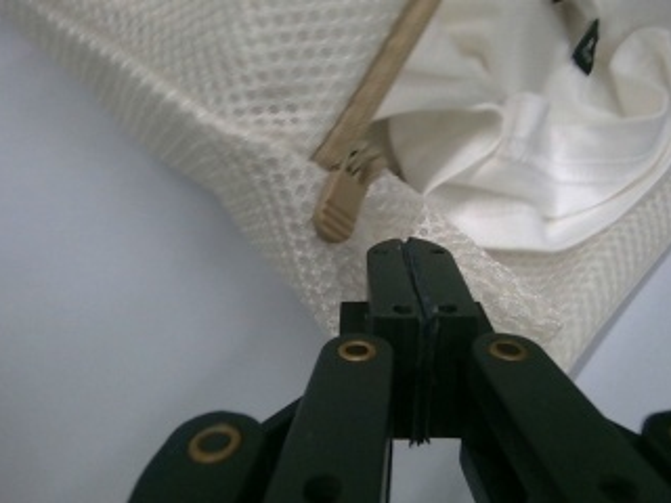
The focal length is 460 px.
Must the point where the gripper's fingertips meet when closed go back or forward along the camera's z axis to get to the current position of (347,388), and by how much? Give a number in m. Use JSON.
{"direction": "back", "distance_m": 0.051}

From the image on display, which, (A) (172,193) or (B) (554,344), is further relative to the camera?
(A) (172,193)

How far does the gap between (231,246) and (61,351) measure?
64 mm

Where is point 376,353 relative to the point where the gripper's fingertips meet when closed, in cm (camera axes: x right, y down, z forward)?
(-0.9, 0.8, -4.4)

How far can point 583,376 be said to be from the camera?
0.129 m

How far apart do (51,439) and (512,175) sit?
0.519 feet

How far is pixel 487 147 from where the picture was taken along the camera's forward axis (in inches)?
5.30

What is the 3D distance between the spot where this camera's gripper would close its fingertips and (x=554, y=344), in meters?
0.048

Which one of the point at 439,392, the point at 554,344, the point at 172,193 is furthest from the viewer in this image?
the point at 172,193

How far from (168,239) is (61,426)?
0.223 ft

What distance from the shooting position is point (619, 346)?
0.137 m

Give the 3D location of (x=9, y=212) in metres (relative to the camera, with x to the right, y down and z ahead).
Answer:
(-0.130, -0.015, 0.186)

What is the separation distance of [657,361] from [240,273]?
0.451 ft

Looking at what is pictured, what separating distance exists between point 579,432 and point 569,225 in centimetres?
9.4

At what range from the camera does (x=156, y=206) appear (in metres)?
0.178

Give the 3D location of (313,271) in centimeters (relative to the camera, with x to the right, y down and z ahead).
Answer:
(-0.5, 0.5, 10.5)

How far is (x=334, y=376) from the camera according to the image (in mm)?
65

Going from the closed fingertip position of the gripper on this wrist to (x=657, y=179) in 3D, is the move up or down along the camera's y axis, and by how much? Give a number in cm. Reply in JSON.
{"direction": "up", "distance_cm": 3.1}

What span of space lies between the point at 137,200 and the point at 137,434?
0.293 feet

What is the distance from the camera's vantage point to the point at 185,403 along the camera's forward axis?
0.138m

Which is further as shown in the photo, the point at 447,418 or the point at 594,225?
the point at 594,225

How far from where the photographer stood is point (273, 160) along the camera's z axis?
0.097 m

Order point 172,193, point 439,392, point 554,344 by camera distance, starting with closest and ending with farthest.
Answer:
point 439,392, point 554,344, point 172,193

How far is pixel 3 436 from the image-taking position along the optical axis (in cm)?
13.8

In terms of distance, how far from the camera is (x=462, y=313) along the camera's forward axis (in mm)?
76

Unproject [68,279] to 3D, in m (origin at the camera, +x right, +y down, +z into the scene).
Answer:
(-0.095, 0.010, 0.167)
